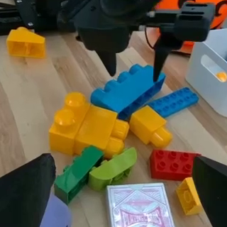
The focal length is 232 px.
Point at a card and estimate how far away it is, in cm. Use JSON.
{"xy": [141, 205], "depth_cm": 24.6}
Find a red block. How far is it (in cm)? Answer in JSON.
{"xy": [173, 163], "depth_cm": 28.2}
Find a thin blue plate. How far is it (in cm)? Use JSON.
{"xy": [170, 103], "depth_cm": 36.7}
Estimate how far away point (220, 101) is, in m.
0.36
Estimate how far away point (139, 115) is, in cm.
31.6
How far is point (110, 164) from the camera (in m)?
0.26
